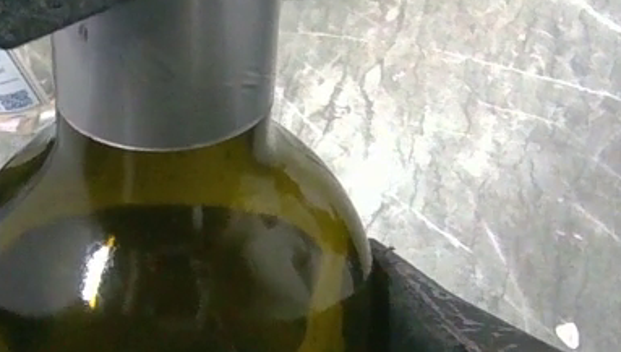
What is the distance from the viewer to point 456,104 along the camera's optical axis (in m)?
0.346

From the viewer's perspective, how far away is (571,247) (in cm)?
31.8

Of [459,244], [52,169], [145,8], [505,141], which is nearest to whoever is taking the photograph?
[145,8]

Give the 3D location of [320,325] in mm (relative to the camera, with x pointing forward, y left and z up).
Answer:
(111, -1, -23)

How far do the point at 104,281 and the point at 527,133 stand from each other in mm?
275

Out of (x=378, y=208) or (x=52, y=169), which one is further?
(x=378, y=208)

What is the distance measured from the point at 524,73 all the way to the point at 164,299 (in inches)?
11.39

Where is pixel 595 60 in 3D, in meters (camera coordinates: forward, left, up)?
(0.357, -0.134, 0.055)

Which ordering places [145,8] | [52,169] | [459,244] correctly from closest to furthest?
1. [145,8]
2. [52,169]
3. [459,244]

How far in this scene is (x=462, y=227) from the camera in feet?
1.051

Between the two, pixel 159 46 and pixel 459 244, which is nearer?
pixel 159 46

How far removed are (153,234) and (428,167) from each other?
243mm

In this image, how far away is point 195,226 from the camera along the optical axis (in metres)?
0.103

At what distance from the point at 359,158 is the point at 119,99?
0.244m

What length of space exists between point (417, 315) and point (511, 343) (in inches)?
0.57

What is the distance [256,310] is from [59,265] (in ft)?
0.099

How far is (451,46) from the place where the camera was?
35.9 cm

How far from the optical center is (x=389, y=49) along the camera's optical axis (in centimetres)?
35.7

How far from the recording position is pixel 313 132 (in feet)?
1.107

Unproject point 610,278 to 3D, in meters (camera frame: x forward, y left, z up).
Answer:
(0.314, -0.123, -0.043)

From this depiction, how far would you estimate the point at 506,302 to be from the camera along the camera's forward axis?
30.8 cm

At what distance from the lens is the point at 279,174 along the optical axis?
114 mm
